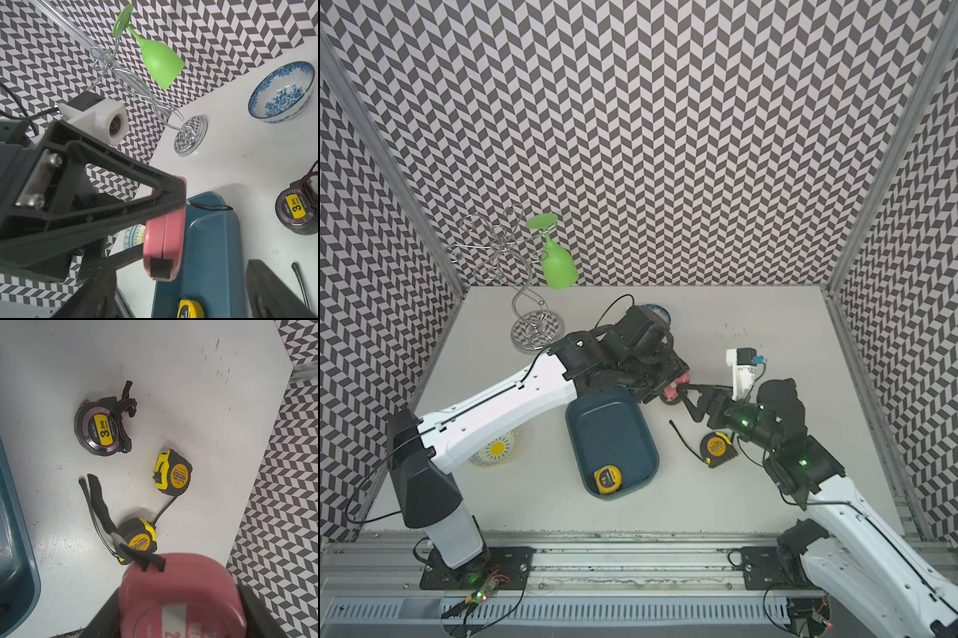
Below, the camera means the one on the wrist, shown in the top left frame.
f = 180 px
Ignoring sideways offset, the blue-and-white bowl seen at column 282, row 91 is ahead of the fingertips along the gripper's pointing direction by 34.1 cm.
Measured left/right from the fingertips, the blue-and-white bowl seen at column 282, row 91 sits 23.2 cm right.
